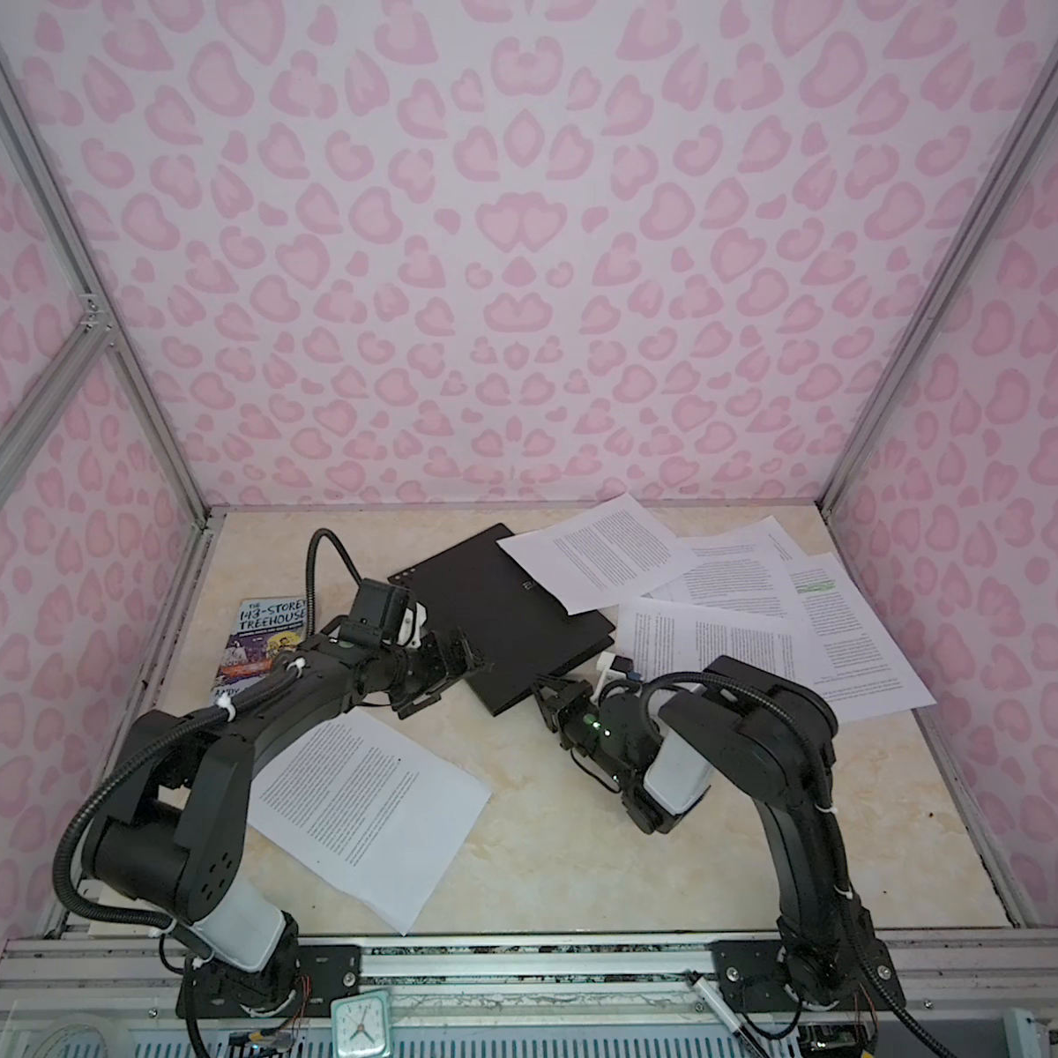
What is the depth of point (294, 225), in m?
0.886
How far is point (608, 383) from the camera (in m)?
1.081
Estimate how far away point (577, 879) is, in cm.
82.3
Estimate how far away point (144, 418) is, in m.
1.072
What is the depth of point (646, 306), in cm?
98.2
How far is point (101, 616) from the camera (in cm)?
98.5
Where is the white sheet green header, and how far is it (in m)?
(855, 651), 1.030 m
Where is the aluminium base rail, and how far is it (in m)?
(78, 989), 0.763 m
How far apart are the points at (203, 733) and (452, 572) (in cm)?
65.6
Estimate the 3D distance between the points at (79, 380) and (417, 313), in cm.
46.7
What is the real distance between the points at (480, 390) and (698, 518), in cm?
47.0
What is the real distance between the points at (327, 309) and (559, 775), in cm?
75.3
